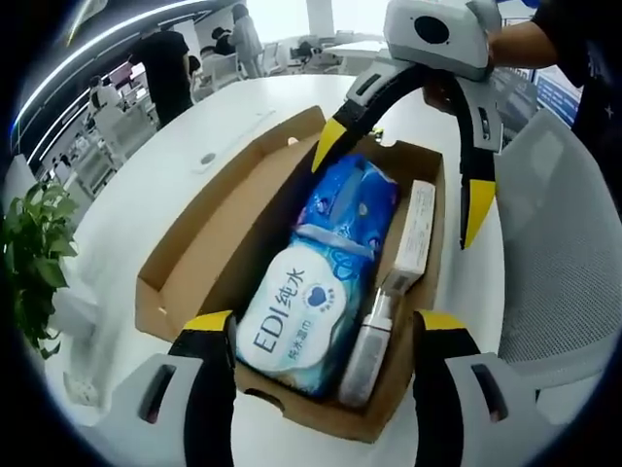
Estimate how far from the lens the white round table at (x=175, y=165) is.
42.0 cm
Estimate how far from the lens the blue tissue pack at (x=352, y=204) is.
21.2 cm
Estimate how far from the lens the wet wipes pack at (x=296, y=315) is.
14.8 cm
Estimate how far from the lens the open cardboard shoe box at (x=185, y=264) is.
21.8 cm
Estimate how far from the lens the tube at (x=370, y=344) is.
15.7 cm
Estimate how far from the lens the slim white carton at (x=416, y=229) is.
18.3 cm
